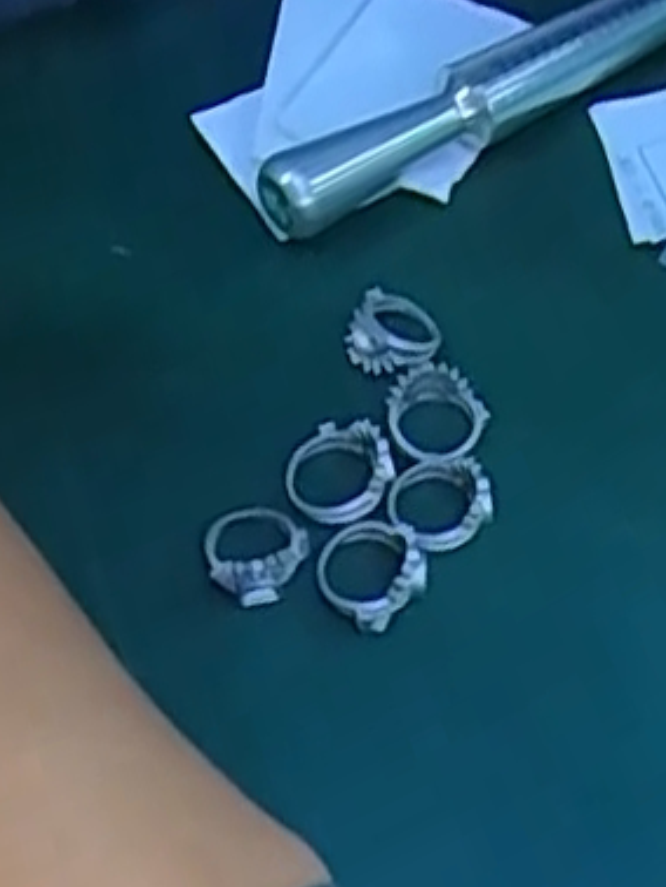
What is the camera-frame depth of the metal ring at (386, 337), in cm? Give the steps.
Edges: (343, 338), (442, 338)
Actual size across the line of sight ≈ 2.3 cm
Size in pixels = 442 - 343 = 99 px
Focal length ≈ 1390 px
Depth = focal length × actual size / size in pixels = 1390 × 2.3 / 99 = 32.3 cm
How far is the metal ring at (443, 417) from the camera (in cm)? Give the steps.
Edges: (384, 413), (490, 413)
Actual size across the line of sight ≈ 2.4 cm
Size in pixels = 490 - 384 = 106 px
Depth = focal length × actual size / size in pixels = 1390 × 2.4 / 106 = 31.5 cm
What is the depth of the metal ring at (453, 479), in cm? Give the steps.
Edges: (385, 506), (494, 506)
Actual size across the line of sight ≈ 2.3 cm
Size in pixels = 494 - 385 = 109 px
Depth = focal length × actual size / size in pixels = 1390 × 2.3 / 109 = 29.3 cm
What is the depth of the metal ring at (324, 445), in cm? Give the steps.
Edges: (284, 475), (396, 475)
Actual size across the line of sight ≈ 2.5 cm
Size in pixels = 396 - 284 = 112 px
Depth = focal length × actual size / size in pixels = 1390 × 2.5 / 112 = 31.0 cm
